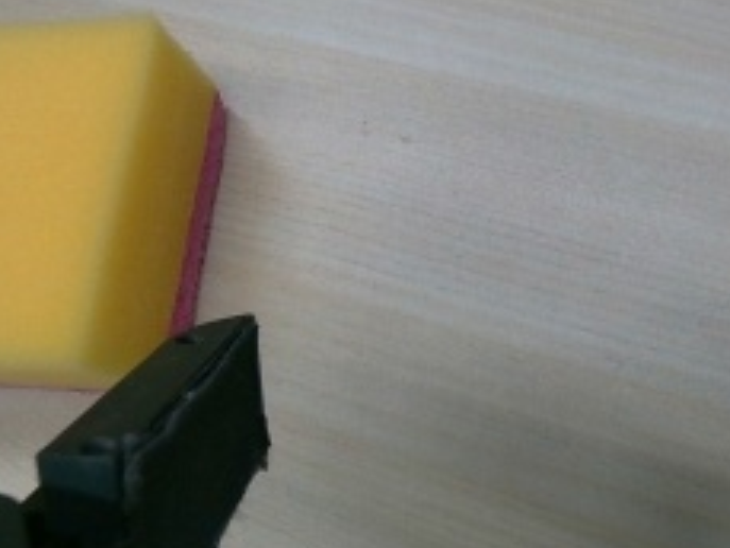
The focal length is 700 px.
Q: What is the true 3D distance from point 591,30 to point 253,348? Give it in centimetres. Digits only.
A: 10.8
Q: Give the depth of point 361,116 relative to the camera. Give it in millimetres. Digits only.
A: 160
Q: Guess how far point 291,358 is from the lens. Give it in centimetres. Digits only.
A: 14.7
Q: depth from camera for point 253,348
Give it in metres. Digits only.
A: 0.094
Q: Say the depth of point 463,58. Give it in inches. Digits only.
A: 6.2
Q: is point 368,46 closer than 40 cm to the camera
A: Yes.
